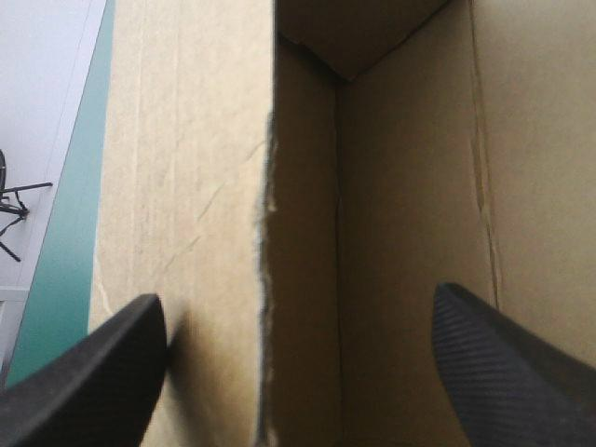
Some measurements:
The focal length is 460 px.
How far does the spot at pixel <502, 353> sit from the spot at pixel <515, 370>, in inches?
0.2 inches
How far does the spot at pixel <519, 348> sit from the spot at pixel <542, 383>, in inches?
0.4 inches
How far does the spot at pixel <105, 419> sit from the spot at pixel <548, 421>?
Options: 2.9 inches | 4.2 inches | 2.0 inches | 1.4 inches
2.9 inches
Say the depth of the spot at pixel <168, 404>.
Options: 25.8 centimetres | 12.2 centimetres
12.2 centimetres
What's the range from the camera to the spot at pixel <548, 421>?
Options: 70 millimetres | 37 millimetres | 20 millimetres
70 millimetres
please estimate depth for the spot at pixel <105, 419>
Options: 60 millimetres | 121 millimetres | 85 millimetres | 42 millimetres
85 millimetres
